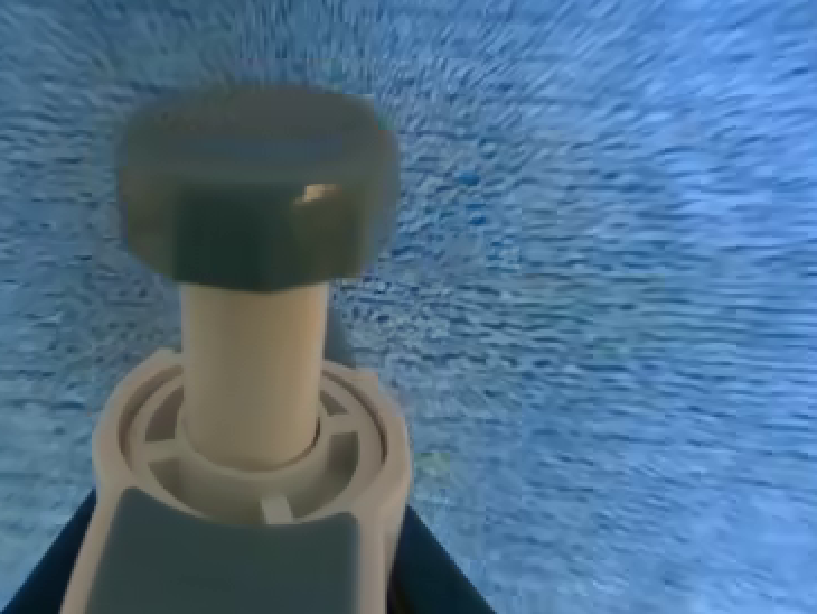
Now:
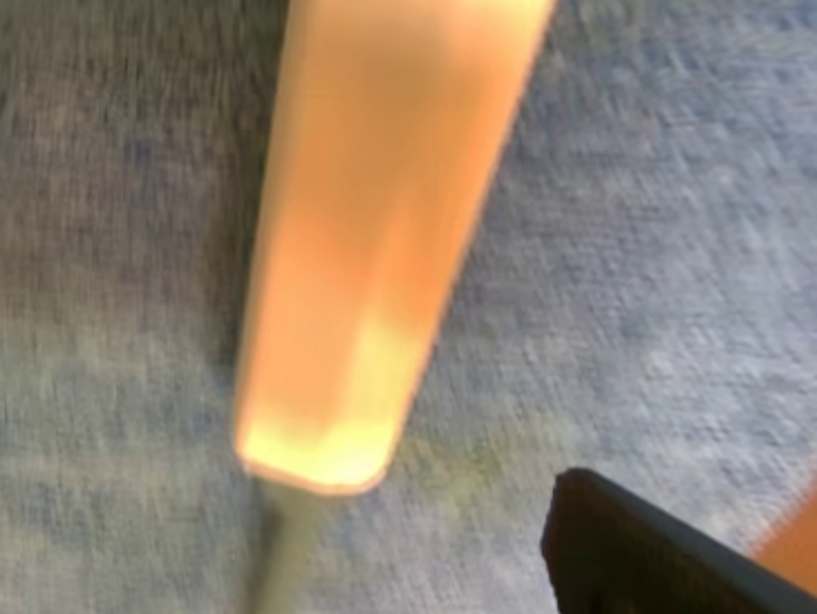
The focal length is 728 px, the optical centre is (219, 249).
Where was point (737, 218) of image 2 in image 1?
[742, 486]
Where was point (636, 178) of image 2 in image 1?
[649, 451]
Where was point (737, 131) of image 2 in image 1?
[725, 418]
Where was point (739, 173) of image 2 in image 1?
[735, 450]
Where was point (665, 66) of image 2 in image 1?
[656, 370]
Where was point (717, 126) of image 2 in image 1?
[708, 414]
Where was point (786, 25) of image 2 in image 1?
[745, 344]
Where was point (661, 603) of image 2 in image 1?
on the gripper
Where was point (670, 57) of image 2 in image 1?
[659, 364]
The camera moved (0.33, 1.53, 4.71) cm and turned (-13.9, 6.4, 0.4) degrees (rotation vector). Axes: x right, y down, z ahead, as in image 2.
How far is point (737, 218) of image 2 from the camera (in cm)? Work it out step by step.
Same point in image 1: (742, 486)
Lens distortion: small
With the camera's turn undone = (742, 486) rotated by (13.9, -6.4, -0.4) degrees = (609, 289)
Parallax in x = 609 - 737 = -128 px
Pixels from centre = 609 - 219 = 390 px
Depth = (focal length · move right - pixels from centre · move ahead) / parallax = (728 · 0.33 - 390 · 4.71) / (-128) = (240.24 - 1836.9) / (-128) = -1596.66 / (-128) = 12.5 cm
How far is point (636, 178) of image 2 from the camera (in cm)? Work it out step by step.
Same point in image 1: (649, 451)
Lens distortion: small
With the camera's turn undone = (649, 451) rotated by (13.9, -6.4, -0.4) degrees = (534, 261)
Parallax in x = 534 - 636 = -102 px
Pixels from centre = 534 - 219 = 315 px
Depth = (focal length · move right - pixels from centre · move ahead) / parallax = (728 · 0.33 - 315 · 4.71) / (-102) = (240.24 - 1483.65) / (-102) = -1243.41 / (-102) = 12.2 cm
